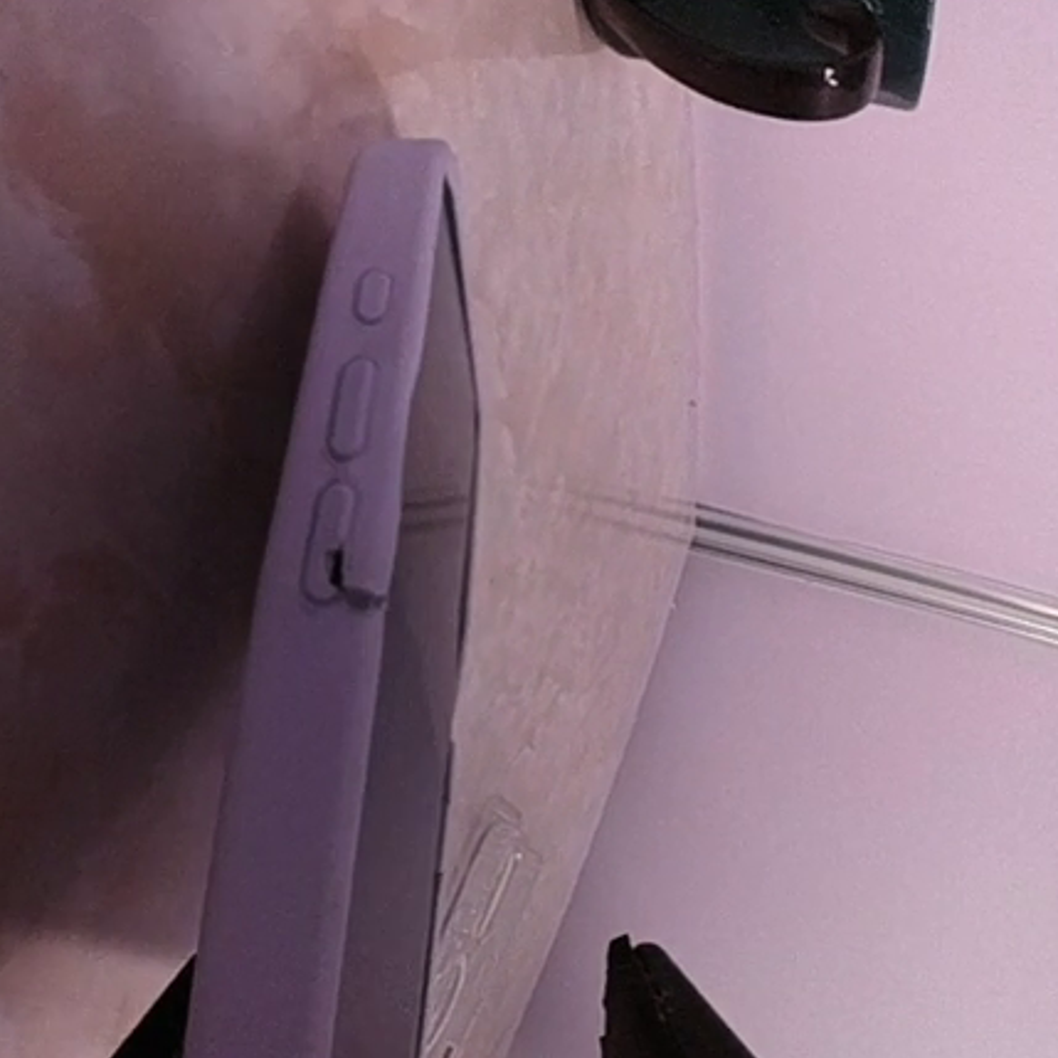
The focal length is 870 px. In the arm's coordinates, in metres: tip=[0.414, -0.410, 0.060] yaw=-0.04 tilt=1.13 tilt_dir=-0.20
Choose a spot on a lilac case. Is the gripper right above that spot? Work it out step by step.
Lilac case: at (279, 778)
Going straight down, the gripper lands at: (123, 851)
Gap right in the picture ≈ -0.008 m (measured in the arm's xy plane; from this camera angle, the point appears right of the landing spot)
Gap up in the picture ≈ 0.043 m
Picture right, in the arm's axes = (cos(yaw), sin(yaw)) = (cos(-0.04), sin(-0.04)) = (0.999, -0.040)
Picture up, in the arm's axes = (-sin(yaw), cos(yaw)) = (0.040, 0.999)
Move = gap right · picture right + gap up · picture up = -0.008 · (0.999, -0.040) + 0.043 · (0.040, 0.999) = (-0.006, 0.043) m
Target = tip + move = (0.414, -0.410) + (-0.006, 0.043) = (0.408, -0.367) m
Distance to move = √((-0.006)² + 0.043²) = 0.043 m
Lined up (within 0.02 m)? 0.043 ≥ 0.02, so no
